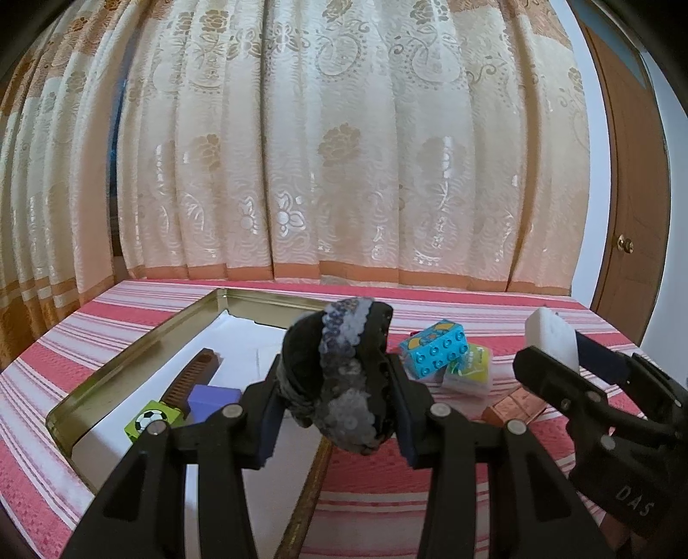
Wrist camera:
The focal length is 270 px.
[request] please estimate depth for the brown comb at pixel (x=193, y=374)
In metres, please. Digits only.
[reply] 0.212
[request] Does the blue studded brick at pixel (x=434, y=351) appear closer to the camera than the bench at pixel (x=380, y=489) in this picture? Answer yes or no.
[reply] no
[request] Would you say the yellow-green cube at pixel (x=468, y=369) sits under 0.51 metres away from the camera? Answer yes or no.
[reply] yes
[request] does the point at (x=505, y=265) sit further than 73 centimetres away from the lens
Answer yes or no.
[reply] no
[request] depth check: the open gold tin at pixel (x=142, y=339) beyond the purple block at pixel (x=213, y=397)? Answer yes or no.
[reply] yes
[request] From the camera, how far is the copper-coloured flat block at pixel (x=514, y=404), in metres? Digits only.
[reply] 0.189
